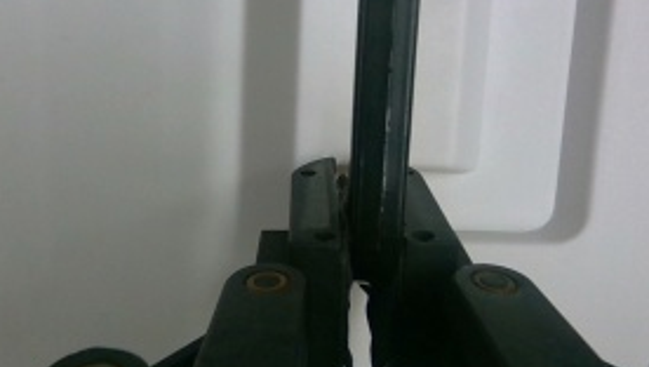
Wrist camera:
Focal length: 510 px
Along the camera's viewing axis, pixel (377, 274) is 0.089 m out.
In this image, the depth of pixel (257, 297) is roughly 0.071 m.
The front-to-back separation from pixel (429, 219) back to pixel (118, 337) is 0.076 m.
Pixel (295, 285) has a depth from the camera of 0.074 m.
